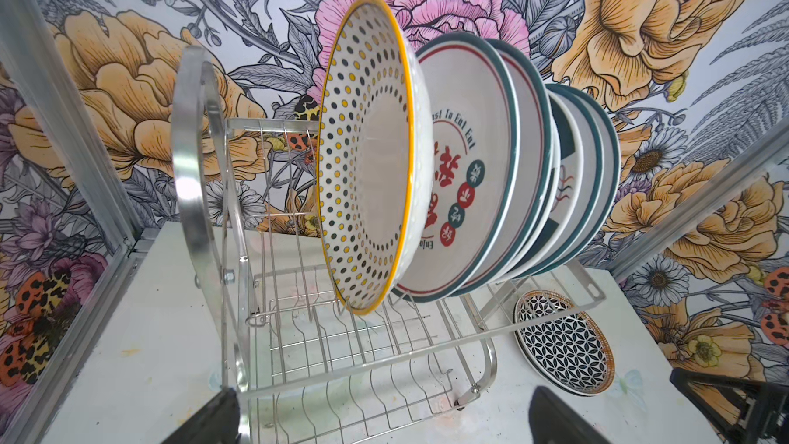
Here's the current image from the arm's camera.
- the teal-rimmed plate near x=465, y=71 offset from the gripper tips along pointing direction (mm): 183
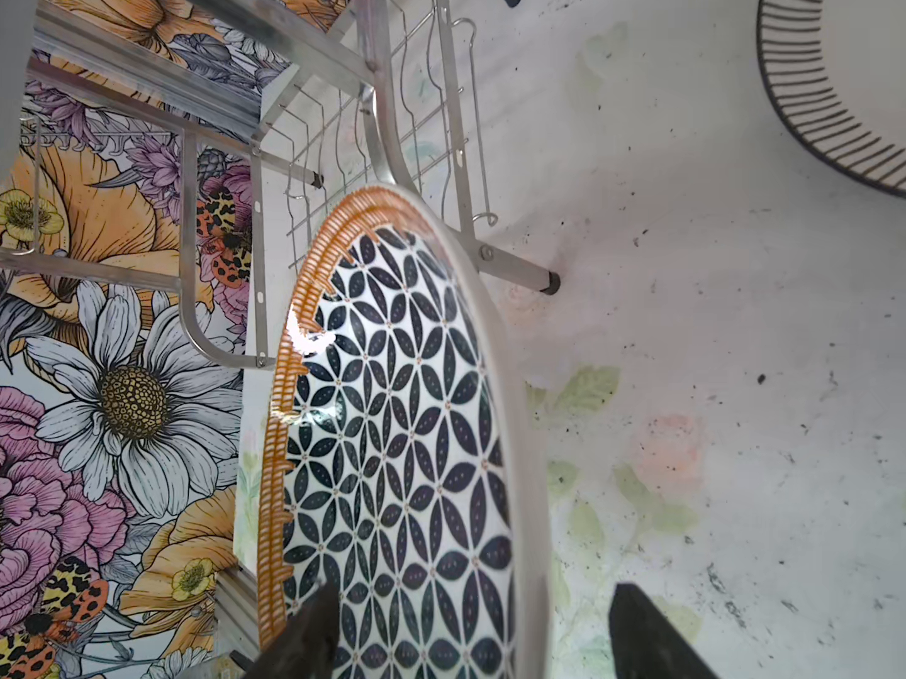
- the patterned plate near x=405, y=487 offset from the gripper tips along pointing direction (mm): 67
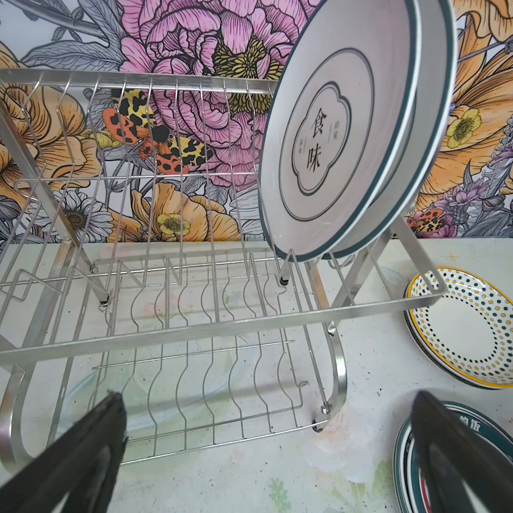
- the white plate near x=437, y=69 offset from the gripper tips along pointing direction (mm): 92
